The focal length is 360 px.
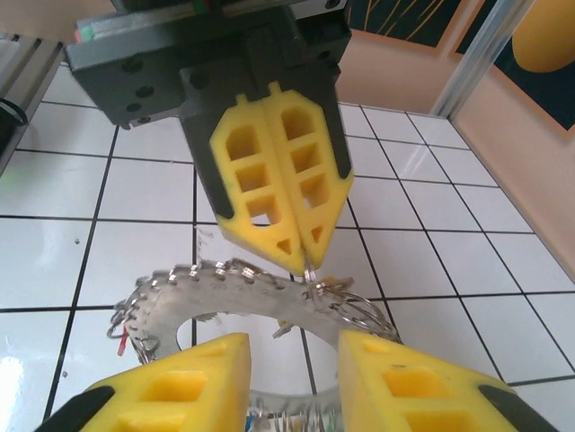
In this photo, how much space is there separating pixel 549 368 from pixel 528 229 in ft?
0.76

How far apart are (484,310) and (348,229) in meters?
0.18

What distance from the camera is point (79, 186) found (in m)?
0.38

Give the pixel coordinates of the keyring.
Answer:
[216,290]

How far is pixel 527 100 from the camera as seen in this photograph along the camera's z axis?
604mm

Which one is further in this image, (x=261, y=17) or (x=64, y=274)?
(x=64, y=274)

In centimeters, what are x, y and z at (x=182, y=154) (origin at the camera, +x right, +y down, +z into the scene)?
(-13.6, -8.5, 46.1)

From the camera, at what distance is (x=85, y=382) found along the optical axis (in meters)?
0.27

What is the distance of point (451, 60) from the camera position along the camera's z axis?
0.70 meters

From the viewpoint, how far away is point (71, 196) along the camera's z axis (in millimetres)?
374

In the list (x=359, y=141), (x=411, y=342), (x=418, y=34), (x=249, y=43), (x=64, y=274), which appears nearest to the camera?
(x=249, y=43)

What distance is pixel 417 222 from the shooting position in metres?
0.48

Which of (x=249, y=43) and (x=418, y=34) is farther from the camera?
(x=418, y=34)

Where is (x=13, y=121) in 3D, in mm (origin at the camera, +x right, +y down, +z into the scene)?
(-324, -116, 416)

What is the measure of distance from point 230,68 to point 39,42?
0.61 metres

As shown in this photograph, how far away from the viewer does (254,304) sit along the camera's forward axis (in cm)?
12.2

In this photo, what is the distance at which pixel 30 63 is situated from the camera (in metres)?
0.51

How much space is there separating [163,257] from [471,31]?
0.68 metres
